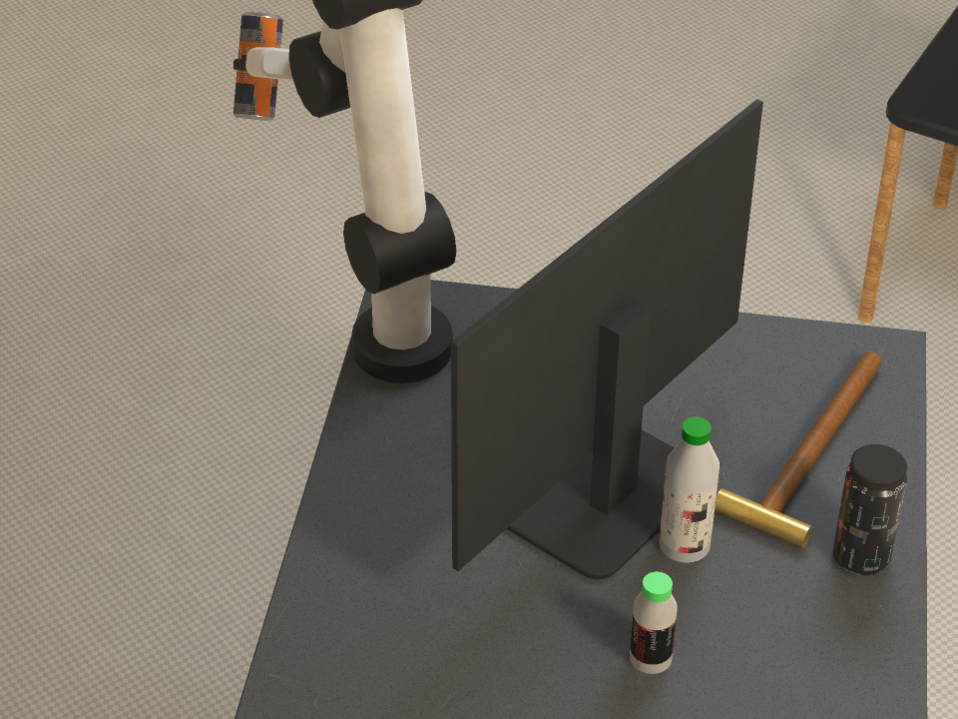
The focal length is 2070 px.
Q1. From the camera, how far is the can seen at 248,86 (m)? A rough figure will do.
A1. 2.6 m

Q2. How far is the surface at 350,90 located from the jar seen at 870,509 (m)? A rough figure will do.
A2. 0.7 m

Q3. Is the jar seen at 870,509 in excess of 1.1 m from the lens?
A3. yes

